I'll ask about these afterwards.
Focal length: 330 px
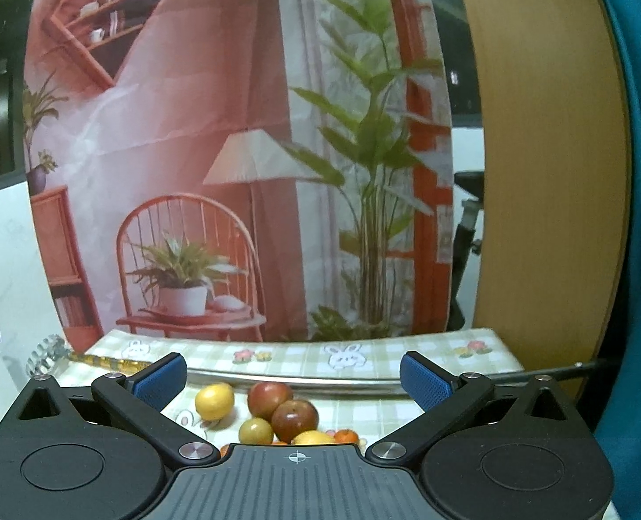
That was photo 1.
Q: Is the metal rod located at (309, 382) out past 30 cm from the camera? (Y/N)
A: Y
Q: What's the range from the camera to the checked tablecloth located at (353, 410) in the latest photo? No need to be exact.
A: around 46 cm
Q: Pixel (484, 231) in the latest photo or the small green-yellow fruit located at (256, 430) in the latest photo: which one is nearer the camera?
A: the small green-yellow fruit located at (256, 430) in the latest photo
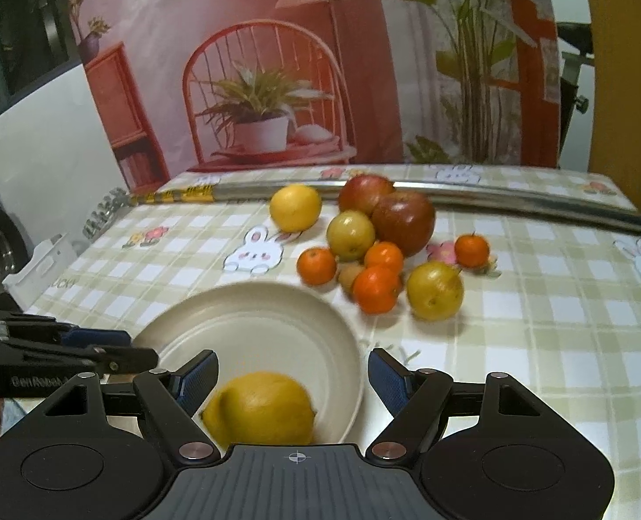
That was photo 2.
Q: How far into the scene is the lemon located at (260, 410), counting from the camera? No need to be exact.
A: around 15 cm
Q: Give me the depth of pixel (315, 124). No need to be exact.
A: around 72 cm
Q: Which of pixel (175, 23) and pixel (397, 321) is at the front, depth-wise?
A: pixel (397, 321)
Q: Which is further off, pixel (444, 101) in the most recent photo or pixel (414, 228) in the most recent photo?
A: pixel (444, 101) in the most recent photo
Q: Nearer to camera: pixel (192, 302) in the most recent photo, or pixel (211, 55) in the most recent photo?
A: pixel (192, 302) in the most recent photo
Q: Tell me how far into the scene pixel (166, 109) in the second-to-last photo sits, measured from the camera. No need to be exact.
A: around 68 cm
